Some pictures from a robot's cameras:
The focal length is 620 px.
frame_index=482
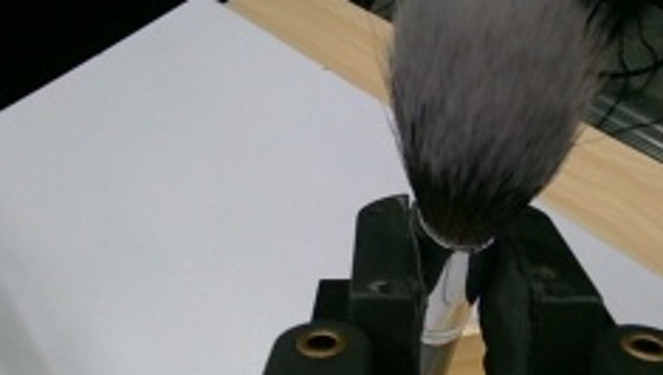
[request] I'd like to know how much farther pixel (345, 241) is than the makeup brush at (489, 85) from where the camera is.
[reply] 34.9 centimetres.
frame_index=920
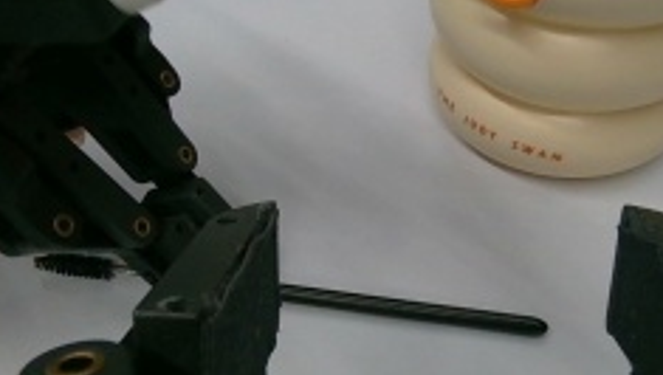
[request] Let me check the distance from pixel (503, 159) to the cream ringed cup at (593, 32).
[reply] 5.9 centimetres.
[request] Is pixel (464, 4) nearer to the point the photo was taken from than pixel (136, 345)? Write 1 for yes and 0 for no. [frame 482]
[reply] 1
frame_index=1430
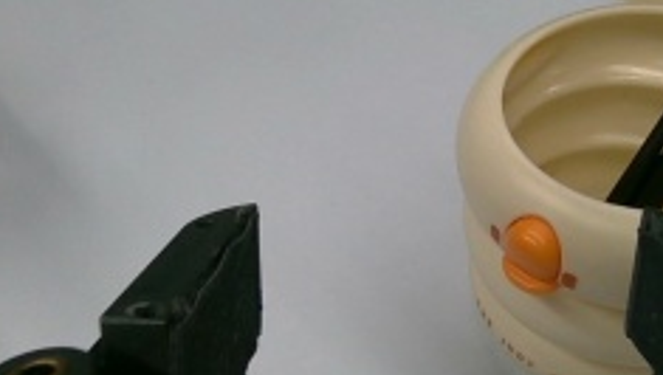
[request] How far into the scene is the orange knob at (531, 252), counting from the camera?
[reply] 14.6 centimetres.
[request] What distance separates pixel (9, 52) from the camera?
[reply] 44.6 centimetres.
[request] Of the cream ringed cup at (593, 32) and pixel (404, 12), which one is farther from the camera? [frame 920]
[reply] Pixel (404, 12).
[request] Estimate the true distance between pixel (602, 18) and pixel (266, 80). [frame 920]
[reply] 15.3 centimetres.
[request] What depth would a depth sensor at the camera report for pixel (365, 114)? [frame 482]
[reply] 49.0 centimetres.
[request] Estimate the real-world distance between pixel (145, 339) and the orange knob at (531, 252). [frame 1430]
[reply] 10.5 centimetres.
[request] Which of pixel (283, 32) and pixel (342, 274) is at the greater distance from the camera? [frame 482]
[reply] Pixel (283, 32).
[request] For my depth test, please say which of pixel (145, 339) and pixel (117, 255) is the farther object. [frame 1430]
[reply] Pixel (117, 255).
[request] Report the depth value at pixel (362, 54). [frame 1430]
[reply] 35.5 centimetres.
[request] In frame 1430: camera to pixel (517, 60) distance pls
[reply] 17.7 centimetres.
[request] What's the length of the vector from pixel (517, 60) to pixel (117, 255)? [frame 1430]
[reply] 21.3 centimetres.
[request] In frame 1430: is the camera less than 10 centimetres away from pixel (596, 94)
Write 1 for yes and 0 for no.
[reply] 0
